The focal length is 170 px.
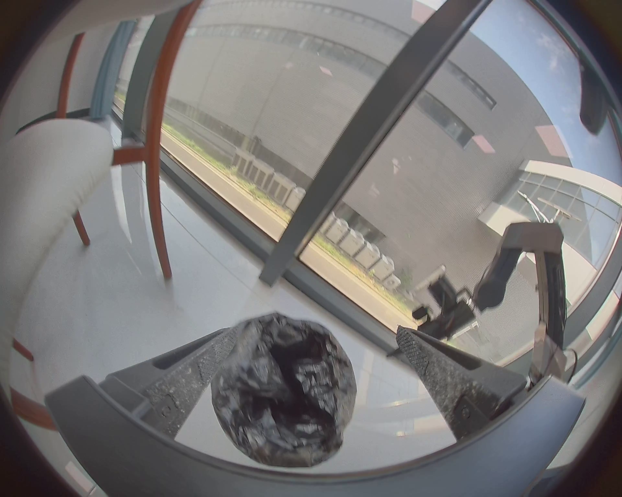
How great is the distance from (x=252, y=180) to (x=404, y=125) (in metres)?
0.55

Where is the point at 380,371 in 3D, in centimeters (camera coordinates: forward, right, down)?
(56.0, 28.6, 50.1)

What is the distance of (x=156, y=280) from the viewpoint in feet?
1.23

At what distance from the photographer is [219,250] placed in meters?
0.57

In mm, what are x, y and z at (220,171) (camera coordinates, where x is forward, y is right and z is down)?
(628, -383, -328)

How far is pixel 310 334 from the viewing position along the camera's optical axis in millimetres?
295

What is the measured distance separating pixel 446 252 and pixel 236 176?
83.2cm

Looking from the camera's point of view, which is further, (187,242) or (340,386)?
(187,242)

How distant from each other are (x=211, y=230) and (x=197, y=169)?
33.8cm

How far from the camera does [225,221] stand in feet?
2.05

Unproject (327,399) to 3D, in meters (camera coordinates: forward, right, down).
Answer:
(0.202, 0.025, 0.229)

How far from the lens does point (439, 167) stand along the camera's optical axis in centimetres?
38.5

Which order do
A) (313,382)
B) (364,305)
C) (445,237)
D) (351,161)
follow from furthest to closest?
(364,305) → (445,237) → (351,161) → (313,382)

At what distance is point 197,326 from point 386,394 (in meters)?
0.71

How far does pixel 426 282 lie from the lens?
553 mm

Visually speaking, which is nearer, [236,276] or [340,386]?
[340,386]

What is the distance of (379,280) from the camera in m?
0.61

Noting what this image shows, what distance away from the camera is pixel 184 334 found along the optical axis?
1.114 ft

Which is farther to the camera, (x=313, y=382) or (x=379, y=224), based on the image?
(x=379, y=224)

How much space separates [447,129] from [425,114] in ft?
0.25

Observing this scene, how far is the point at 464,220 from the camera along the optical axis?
1.378 feet

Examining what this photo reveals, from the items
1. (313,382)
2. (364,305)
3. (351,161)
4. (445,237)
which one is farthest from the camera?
(364,305)

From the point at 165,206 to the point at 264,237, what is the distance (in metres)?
0.44
